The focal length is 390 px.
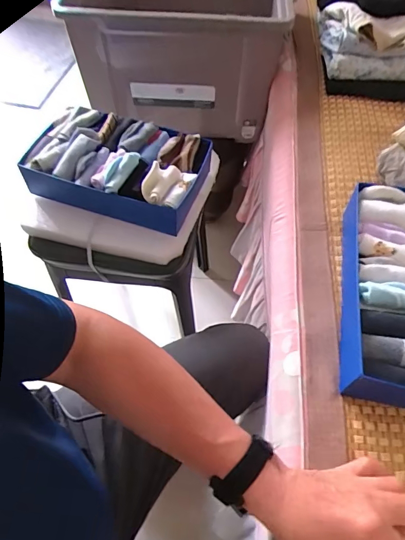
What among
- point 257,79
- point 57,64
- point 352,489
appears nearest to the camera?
point 352,489

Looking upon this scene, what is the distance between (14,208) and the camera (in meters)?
0.726

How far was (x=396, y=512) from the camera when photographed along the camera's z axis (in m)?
0.354

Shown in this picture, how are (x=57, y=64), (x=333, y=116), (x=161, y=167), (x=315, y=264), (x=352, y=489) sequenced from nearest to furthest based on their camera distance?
(x=352, y=489) → (x=315, y=264) → (x=161, y=167) → (x=333, y=116) → (x=57, y=64)

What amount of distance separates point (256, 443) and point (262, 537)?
0.252 metres

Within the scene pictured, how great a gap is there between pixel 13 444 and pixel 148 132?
0.552 m

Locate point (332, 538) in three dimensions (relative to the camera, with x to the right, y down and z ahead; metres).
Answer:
(0.111, 0.228, 0.331)

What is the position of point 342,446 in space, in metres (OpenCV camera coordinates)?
(0.158, 0.199, 0.439)

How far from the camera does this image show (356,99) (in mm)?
834

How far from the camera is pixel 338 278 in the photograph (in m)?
0.581

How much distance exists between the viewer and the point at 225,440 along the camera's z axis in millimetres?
366

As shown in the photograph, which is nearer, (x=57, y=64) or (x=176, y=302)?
(x=176, y=302)

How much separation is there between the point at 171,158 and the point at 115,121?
135mm

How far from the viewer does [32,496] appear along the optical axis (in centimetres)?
47.3

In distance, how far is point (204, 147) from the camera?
72.3cm

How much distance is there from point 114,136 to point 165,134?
0.099 m

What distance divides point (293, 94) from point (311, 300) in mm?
598

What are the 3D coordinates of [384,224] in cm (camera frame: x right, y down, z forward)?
(26.0, -6.5, 55.6)

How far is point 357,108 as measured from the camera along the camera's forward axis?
31.93 inches

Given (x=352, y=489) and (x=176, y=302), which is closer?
(x=352, y=489)

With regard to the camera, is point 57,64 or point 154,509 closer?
point 154,509

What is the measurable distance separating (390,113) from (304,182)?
0.934 ft

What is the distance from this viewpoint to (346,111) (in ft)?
2.624
